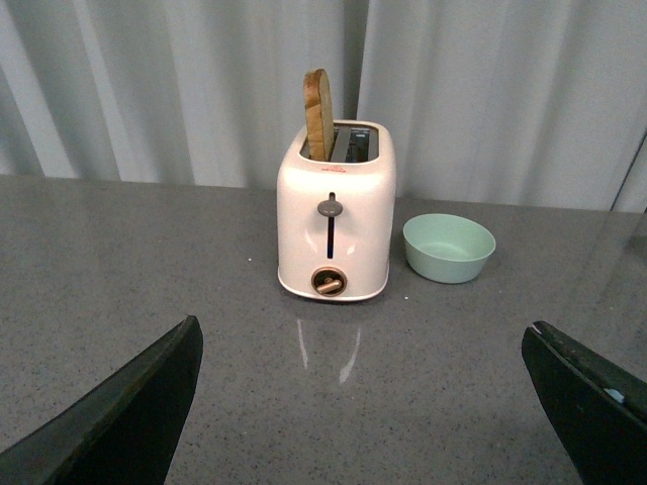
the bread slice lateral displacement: left by 0.012 metres
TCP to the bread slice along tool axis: 0.367 metres
